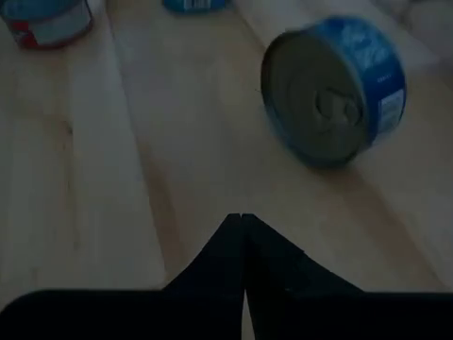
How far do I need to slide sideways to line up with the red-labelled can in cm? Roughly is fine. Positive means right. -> -17
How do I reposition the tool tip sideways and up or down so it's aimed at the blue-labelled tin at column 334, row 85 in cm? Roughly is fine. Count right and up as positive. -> 5, 4
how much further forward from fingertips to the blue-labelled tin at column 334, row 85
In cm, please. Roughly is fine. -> 7
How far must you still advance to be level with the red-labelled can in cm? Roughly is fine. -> 22
